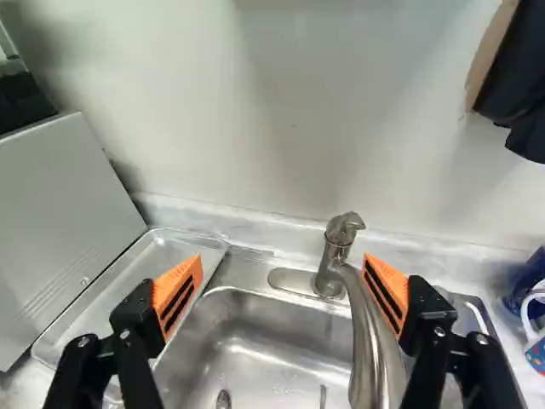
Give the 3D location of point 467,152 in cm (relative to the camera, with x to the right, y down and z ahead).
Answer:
(28.5, -9.3, 30.5)

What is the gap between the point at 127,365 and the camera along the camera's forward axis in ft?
0.294

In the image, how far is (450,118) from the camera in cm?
28.5

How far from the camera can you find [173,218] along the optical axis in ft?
1.790

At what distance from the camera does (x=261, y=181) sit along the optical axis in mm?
436

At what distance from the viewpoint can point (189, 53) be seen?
31.4cm

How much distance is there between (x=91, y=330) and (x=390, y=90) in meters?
0.649

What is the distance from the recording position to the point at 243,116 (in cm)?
35.8

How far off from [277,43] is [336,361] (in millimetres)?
626

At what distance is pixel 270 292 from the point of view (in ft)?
1.430

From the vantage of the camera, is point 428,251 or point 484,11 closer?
point 484,11

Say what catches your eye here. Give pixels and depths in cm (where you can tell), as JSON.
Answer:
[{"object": "tap", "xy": [375, 342], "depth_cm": 18.3}, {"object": "tray", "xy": [127, 290]}]

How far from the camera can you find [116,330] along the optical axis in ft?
0.331

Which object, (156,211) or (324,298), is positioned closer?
(324,298)

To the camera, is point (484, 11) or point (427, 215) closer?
point (484, 11)

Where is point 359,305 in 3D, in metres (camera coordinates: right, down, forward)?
(0.081, 0.094, 0.210)

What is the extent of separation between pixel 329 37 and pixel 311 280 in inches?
16.41

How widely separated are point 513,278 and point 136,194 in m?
0.874
